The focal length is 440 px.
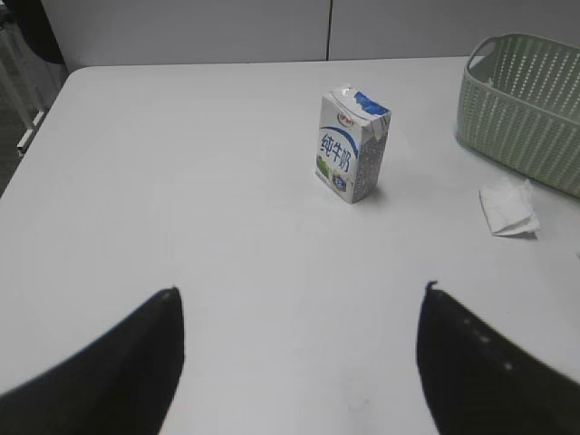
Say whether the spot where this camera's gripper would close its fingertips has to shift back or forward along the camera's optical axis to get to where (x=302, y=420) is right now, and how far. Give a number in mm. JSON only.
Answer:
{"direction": "forward", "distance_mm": 210}

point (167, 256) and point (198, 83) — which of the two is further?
point (198, 83)

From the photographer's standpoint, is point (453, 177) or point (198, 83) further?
point (198, 83)

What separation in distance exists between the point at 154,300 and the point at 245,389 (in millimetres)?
266

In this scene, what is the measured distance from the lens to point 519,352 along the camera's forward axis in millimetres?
87

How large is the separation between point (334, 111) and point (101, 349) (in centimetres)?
38.1

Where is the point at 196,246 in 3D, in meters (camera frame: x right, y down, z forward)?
(-0.096, 0.042, 0.442)

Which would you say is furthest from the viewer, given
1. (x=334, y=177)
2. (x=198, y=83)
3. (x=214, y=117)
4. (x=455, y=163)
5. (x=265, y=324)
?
(x=198, y=83)

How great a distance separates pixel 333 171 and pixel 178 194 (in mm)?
173

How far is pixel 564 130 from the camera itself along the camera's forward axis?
1.438 feet

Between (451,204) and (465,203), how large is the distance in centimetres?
1.5

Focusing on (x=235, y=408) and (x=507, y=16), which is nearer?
(x=235, y=408)

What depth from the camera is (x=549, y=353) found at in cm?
36.8

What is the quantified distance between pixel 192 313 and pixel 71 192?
0.711 feet

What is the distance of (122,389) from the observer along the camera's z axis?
0.083 m

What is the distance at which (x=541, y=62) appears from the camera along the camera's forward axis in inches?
21.75

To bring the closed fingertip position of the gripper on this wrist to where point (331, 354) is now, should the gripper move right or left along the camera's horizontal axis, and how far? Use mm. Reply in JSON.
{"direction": "right", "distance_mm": 29}

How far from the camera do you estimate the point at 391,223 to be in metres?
0.466

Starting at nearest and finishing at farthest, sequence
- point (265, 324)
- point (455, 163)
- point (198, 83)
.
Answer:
point (265, 324)
point (455, 163)
point (198, 83)

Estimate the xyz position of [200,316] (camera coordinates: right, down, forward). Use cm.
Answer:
(-8.0, 9.8, 38.9)

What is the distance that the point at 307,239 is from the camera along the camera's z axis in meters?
0.449

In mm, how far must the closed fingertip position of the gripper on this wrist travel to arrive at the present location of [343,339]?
271

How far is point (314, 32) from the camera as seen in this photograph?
67.1 cm

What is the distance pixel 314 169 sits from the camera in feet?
1.715

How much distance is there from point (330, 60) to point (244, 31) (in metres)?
0.141

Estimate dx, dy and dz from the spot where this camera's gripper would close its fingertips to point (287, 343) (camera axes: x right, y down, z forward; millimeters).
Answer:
(-6, 84, 253)

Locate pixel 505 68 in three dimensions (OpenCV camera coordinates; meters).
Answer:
(0.271, -0.173, 0.572)
